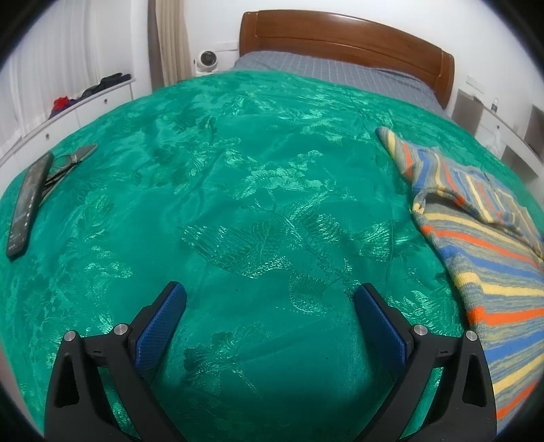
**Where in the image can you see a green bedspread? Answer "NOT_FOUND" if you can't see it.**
(237, 204)

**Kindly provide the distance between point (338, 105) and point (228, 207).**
approx. 14.6 inches

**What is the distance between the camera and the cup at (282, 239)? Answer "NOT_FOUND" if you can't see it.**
NOT_FOUND

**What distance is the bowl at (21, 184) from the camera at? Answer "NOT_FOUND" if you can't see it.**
NOT_FOUND

